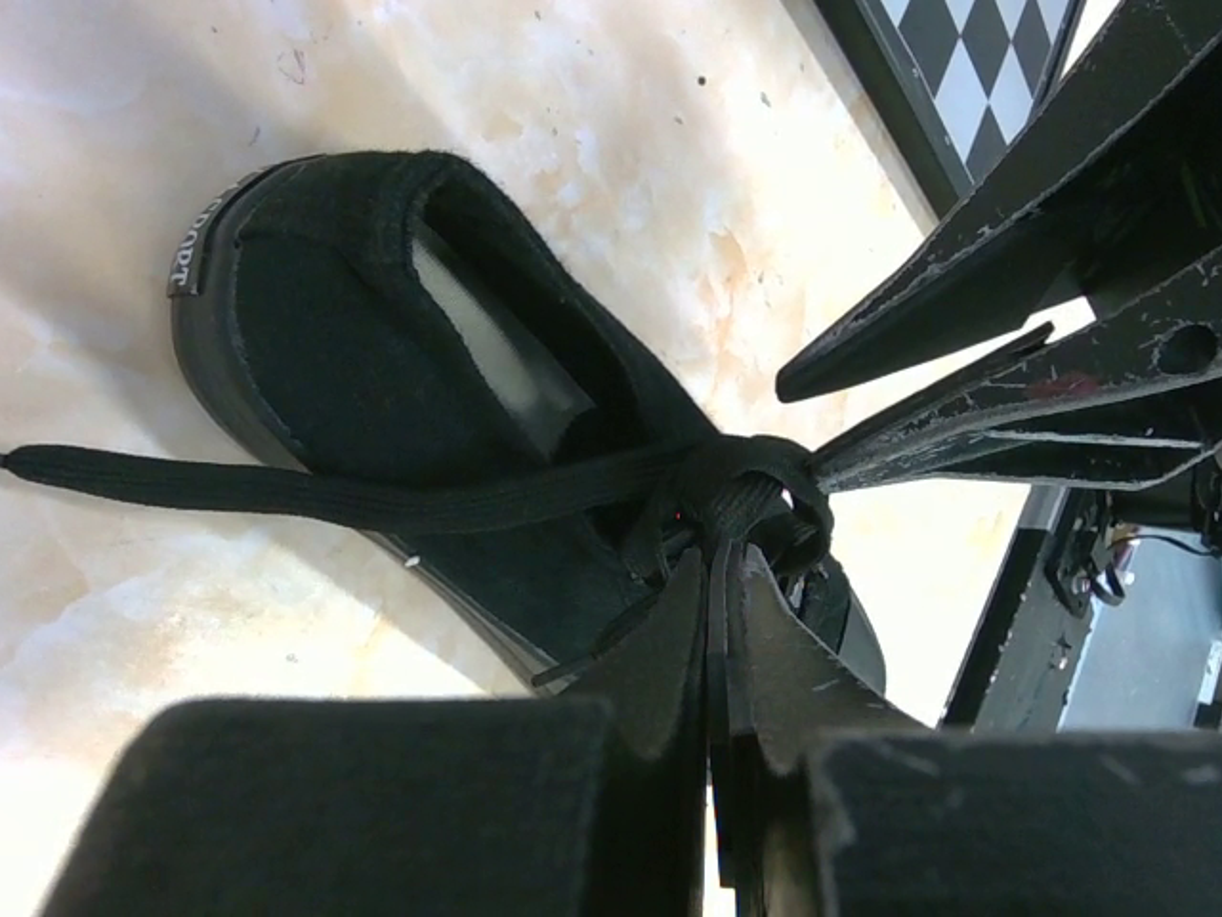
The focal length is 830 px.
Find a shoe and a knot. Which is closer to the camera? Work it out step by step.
Shoe: pixel (403, 358), depth ≈ 13.9 cm
Knot: pixel (718, 505), depth ≈ 16.8 cm
Depths: 13.9 < 16.8
Closer: shoe
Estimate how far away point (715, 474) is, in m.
0.169
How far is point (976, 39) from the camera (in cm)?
34.6
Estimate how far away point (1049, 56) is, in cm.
40.3
